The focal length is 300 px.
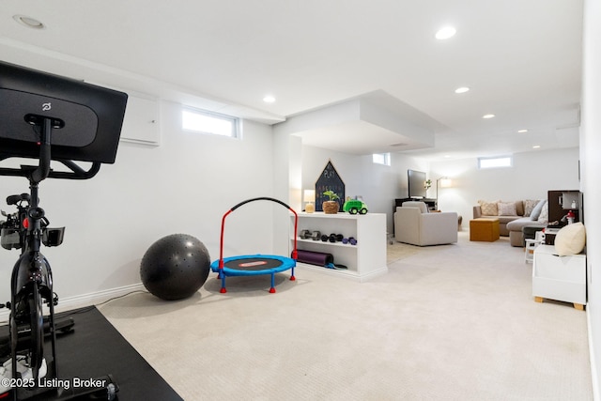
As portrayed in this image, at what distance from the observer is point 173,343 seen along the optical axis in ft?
7.09

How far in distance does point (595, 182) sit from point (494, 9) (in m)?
1.32

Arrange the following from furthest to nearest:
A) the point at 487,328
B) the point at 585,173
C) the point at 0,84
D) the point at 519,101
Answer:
1. the point at 519,101
2. the point at 585,173
3. the point at 487,328
4. the point at 0,84

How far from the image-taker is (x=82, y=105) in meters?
1.24

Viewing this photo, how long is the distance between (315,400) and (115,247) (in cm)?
279

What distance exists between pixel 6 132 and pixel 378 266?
383 centimetres

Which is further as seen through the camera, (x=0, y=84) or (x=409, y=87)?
(x=409, y=87)

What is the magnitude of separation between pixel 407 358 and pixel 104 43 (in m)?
3.25

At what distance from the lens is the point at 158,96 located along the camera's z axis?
3566mm

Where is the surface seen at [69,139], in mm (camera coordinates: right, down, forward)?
(-973, -258, 1276)

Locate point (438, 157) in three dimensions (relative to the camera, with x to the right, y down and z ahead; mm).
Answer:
(4246, -1333, 9328)

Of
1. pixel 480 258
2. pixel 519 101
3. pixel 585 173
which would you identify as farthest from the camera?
pixel 480 258

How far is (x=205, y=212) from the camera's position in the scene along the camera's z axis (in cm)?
405

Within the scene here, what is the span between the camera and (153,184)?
11.8ft

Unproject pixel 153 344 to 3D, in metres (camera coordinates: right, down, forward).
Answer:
(-1.04, 1.02, 2.14)

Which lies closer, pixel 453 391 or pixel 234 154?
pixel 453 391

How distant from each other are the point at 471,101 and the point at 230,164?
3.36 m

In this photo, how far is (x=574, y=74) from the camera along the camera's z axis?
3.11m

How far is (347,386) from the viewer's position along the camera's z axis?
1.64 meters

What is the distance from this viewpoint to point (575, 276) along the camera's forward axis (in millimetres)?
2734

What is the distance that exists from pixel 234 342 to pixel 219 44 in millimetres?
2329

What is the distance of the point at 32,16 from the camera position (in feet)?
6.80
